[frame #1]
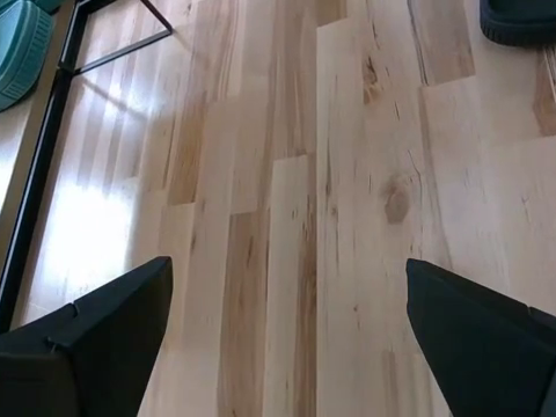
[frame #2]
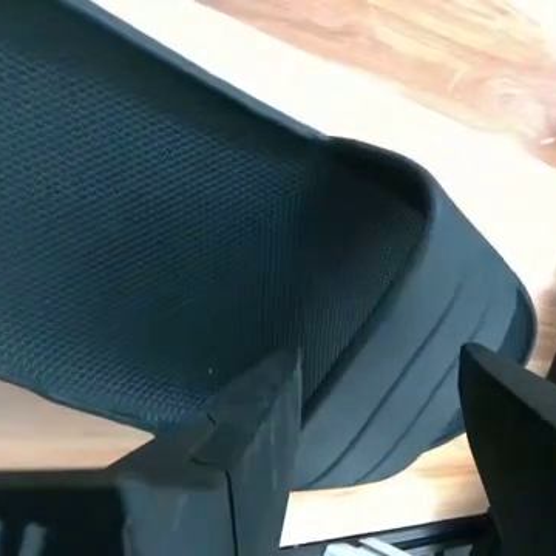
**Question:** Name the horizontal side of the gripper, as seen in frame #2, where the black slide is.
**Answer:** left

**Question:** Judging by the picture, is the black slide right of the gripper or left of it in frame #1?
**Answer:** right

